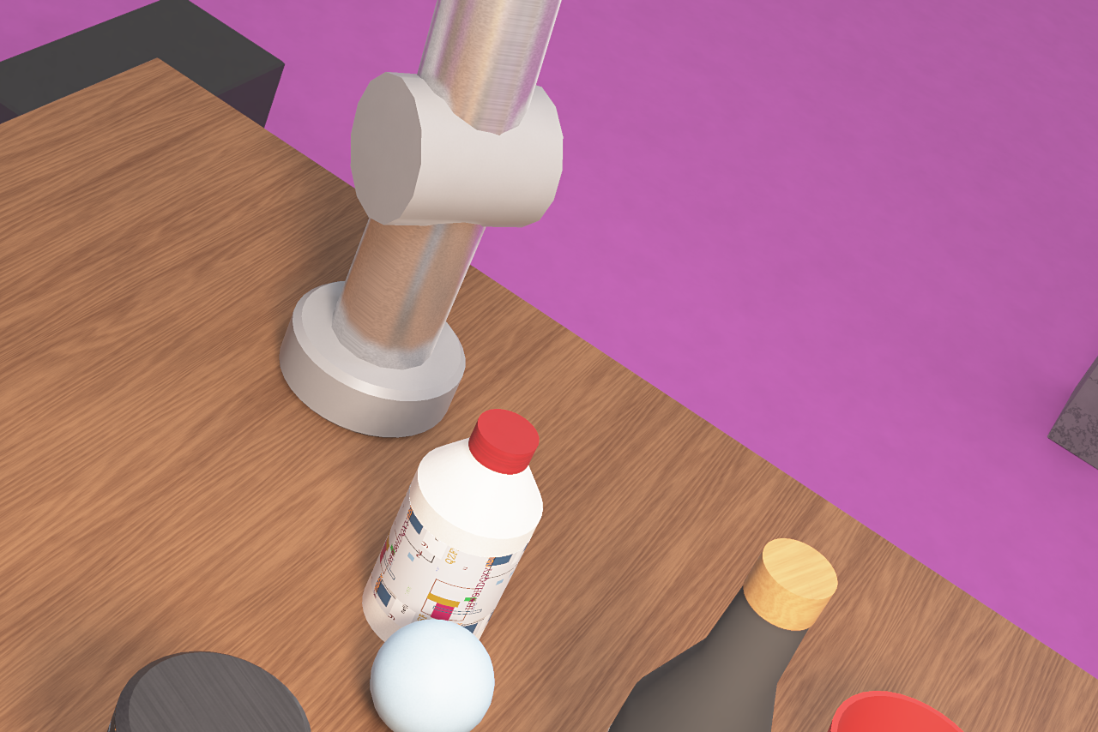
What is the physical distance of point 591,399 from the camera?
1108mm

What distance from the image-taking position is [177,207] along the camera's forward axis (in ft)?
3.623

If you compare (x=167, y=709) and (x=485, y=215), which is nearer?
(x=167, y=709)

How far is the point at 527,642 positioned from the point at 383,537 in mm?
92

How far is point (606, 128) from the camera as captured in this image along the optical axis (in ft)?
10.900

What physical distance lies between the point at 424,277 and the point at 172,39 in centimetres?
168.2

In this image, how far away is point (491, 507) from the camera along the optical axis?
2.781 ft

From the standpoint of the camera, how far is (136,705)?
2.218 feet

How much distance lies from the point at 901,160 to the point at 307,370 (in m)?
2.817

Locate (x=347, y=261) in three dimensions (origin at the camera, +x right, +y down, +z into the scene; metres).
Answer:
(-0.122, -0.064, 1.125)

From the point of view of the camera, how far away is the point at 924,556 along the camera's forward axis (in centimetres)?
269.0

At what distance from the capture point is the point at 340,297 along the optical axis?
1.011 metres

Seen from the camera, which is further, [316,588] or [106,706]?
[316,588]

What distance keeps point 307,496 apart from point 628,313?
195.9 centimetres

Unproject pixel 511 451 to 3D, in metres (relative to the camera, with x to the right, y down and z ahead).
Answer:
(-0.017, 0.039, 0.840)

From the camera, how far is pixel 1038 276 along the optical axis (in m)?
3.493

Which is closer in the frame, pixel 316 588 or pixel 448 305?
pixel 316 588
